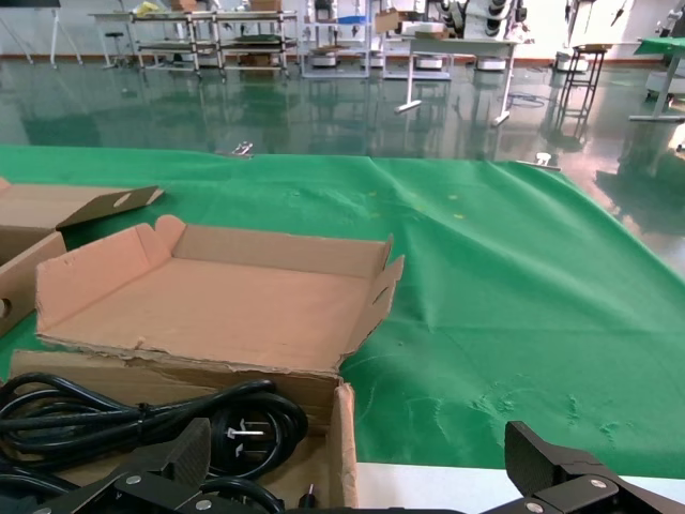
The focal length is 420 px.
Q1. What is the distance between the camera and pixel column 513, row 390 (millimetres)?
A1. 301 mm

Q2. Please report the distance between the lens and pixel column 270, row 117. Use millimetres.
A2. 3441 mm

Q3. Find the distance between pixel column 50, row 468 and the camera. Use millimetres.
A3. 249 mm

